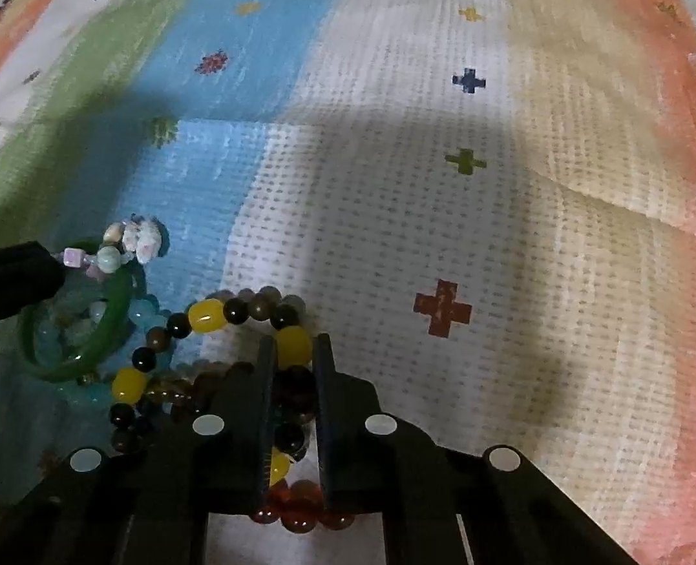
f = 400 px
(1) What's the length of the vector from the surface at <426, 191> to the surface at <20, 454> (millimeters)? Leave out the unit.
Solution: 225
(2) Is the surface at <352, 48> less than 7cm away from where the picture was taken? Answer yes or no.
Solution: no
